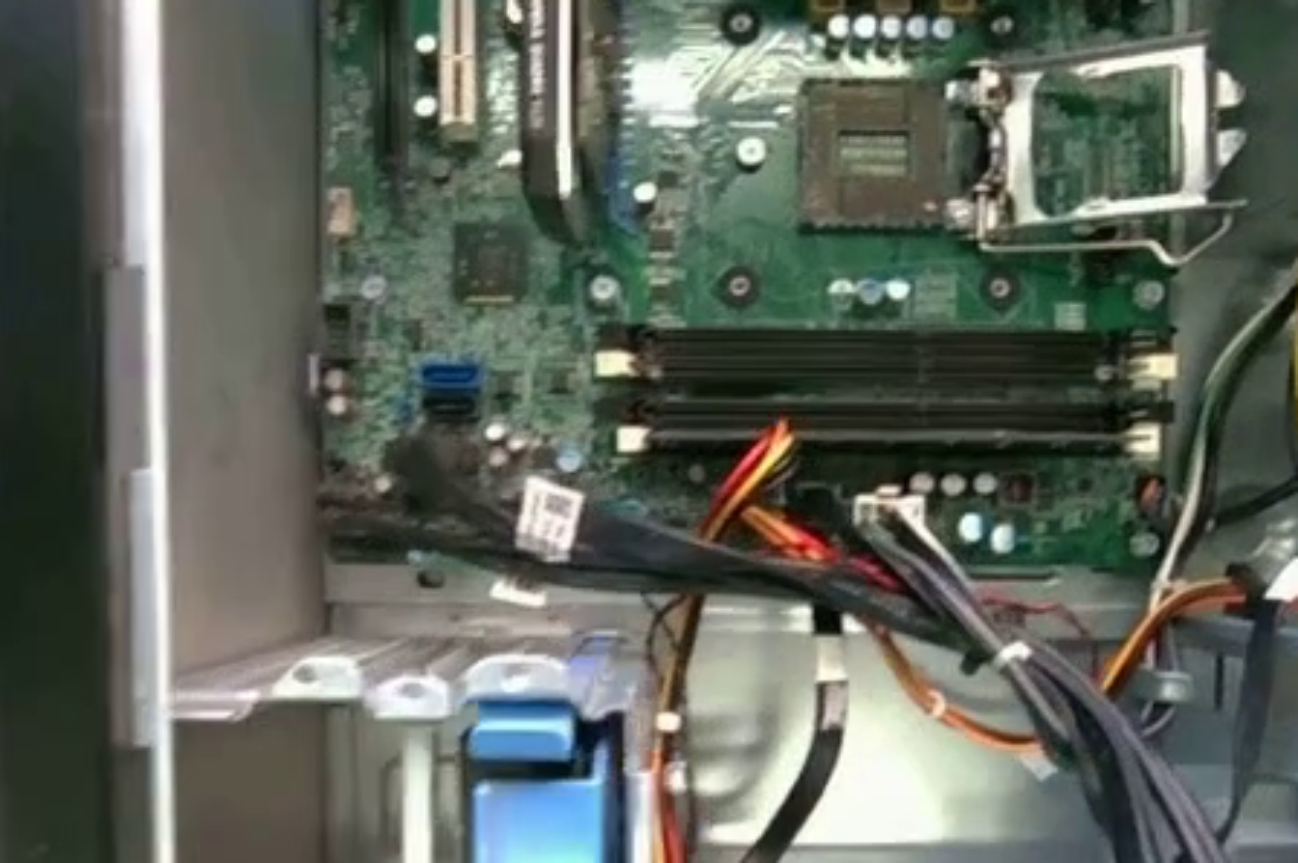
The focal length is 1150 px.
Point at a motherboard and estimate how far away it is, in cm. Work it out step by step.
Pixel: (702, 157)
Opposite edges: (325, 221), (1192, 221)
Size in pixels = 1192 - 325 = 867 px
True size ≈ 24.1 cm
Distance = focal length * true size / size in pixels = 1150 * 24.1 / 867 = 32.0 cm
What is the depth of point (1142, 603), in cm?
34.0
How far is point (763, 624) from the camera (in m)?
0.35
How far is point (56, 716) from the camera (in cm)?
17.7
